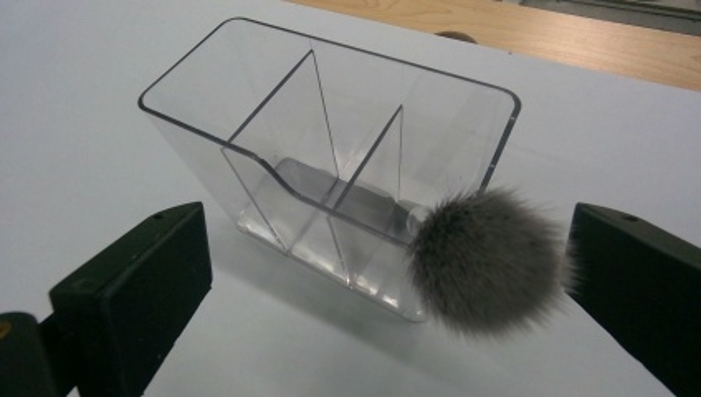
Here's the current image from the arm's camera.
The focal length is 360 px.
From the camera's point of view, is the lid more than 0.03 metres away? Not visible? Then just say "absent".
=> absent
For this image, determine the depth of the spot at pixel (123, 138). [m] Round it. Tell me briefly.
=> Approximately 0.27 metres.
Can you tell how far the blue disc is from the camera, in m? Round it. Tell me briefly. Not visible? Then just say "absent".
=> absent
